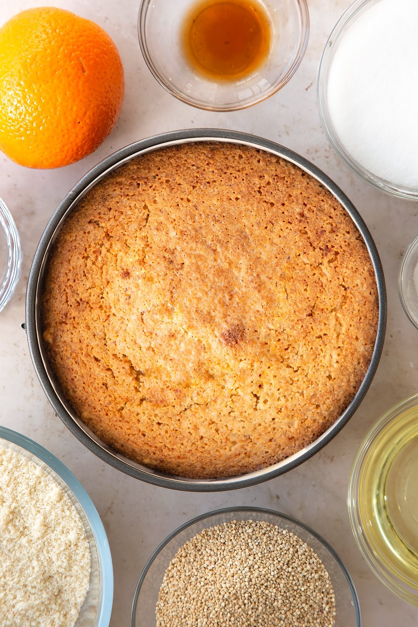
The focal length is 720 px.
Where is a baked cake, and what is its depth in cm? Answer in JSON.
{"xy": [209, 310], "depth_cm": 41.1}
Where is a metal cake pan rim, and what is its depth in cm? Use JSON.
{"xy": [40, 263], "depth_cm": 41.6}
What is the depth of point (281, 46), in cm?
46.2
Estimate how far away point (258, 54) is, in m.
0.465
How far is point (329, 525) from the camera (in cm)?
48.5
